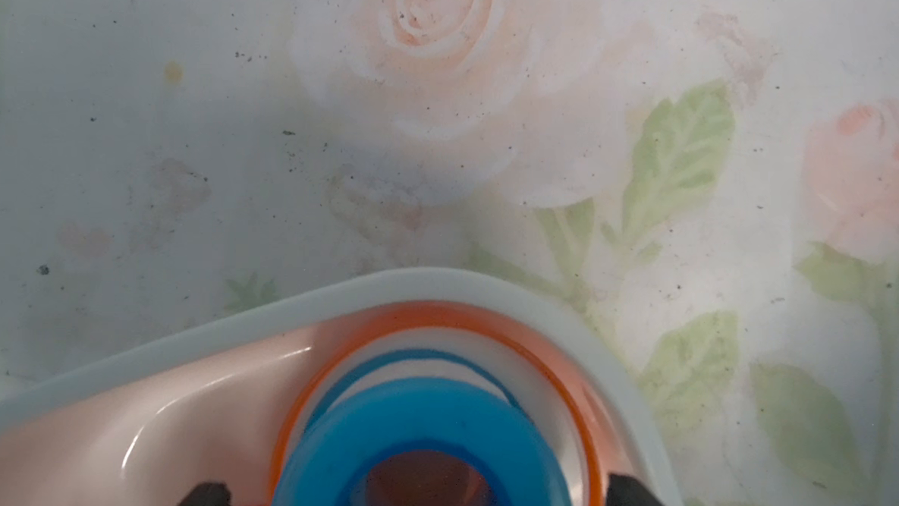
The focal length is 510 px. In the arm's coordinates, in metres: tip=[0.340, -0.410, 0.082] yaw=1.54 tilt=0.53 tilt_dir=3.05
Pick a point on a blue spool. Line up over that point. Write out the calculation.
Blue spool: pixel (412, 413)
Where the gripper would land: (406, 382)
Error right in the picture ≈ 0.000 m
Error up in the picture ≈ 0.011 m (measured in the arm's xy plane; from this camera angle, the point appears below the landing spot)
Picture right, in the arm's axes = (cos(yaw), sin(yaw)) = (cos(1.54), sin(1.54)) = (0.031, 1.000)
Picture up, in the arm's axes = (-sin(yaw), cos(yaw)) = (-1.000, 0.031)
Move = error right · picture right + error up · picture up = 0.000 · (0.031, 1.000) + 0.011 · (-1.000, 0.031) = (-0.011, 0.000) m
Target = tip + move = (0.340, -0.410) + (-0.011, 0.000) = (0.329, -0.410) m
Length of the move = √((-0.011)² + 0.000²) = 0.011 m
Lined up to begin with (within 0.02 m)? 0.011 < 0.02, so yes
